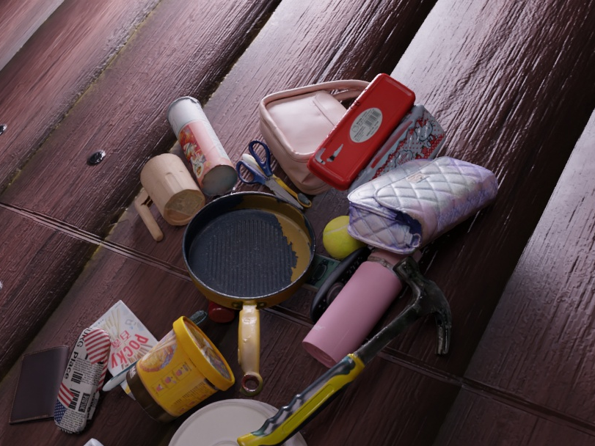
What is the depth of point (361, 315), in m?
0.88
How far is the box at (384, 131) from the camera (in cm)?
102.3
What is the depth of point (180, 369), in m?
0.88
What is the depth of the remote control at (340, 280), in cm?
95.9
